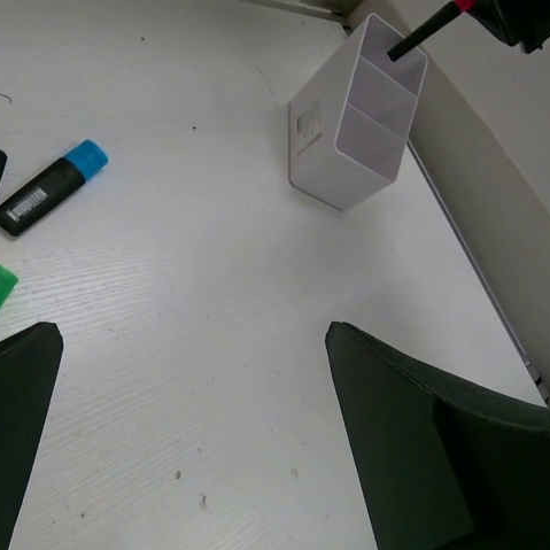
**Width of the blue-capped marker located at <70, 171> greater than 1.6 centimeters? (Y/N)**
Y.

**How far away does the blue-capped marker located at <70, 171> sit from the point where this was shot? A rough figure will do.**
35 centimeters.

